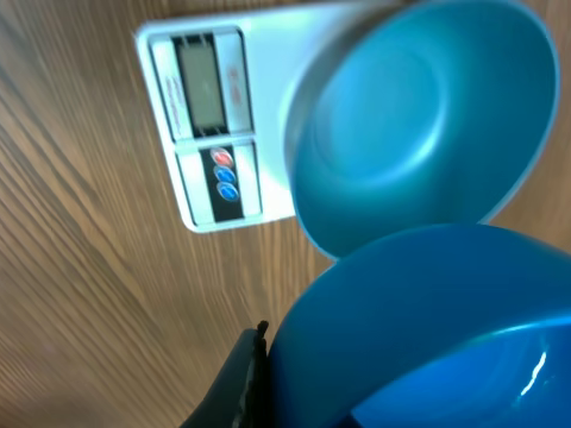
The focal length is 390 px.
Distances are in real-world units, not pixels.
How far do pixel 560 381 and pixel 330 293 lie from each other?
68mm

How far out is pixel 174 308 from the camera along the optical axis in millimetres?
367

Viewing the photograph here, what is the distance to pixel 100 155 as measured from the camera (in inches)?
10.37

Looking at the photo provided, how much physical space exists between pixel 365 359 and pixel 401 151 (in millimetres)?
254

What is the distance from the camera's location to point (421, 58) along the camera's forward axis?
0.252m

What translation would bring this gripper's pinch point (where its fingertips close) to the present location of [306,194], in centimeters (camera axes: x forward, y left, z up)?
(15.9, -1.6, 4.7)

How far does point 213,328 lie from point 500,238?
0.363 metres

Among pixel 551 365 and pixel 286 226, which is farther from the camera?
pixel 286 226

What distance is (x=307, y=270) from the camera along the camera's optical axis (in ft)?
1.300

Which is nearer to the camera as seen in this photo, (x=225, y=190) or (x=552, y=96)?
(x=552, y=96)

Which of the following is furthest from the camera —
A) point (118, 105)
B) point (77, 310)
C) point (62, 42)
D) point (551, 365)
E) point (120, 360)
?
point (120, 360)

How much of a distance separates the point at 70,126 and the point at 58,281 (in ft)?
0.444

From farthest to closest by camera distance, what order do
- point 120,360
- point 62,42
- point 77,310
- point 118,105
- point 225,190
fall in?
point 120,360 > point 77,310 > point 225,190 > point 118,105 > point 62,42

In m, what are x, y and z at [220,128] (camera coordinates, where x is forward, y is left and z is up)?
(0.260, 0.044, 0.057)

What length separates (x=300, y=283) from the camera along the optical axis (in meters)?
0.404

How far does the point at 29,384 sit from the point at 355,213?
34.8cm

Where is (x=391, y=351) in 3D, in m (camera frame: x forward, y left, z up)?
(0.061, -0.017, -0.022)

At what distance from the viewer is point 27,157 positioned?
0.816 feet

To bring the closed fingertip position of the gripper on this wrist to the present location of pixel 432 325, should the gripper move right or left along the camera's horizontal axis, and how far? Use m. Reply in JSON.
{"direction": "right", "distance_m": 0.025}

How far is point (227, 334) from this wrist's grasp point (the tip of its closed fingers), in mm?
338

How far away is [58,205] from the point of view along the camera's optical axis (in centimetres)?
27.3

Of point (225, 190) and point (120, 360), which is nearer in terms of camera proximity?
point (225, 190)

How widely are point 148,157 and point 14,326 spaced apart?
0.634ft

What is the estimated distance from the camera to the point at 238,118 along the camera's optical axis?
25.8 cm

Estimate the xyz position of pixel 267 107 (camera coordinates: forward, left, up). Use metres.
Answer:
(0.259, 0.012, 0.071)

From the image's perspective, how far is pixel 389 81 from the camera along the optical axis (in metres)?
0.259

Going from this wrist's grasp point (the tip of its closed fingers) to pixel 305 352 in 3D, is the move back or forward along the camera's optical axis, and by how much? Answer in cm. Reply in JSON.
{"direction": "back", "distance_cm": 2.5}
